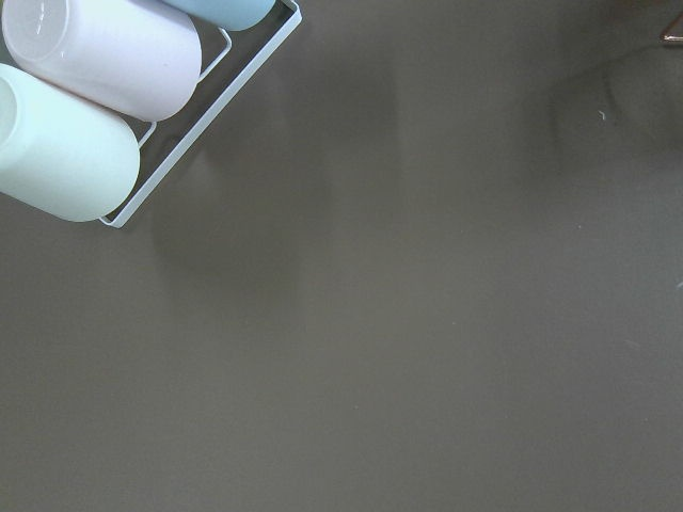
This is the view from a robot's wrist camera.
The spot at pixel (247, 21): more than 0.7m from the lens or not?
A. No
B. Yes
A
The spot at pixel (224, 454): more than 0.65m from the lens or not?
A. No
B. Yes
A
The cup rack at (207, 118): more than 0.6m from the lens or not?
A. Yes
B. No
B
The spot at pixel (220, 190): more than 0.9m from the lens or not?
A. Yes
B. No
B
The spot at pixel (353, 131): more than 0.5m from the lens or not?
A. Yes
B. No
B
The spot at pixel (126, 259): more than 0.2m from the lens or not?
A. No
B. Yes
B
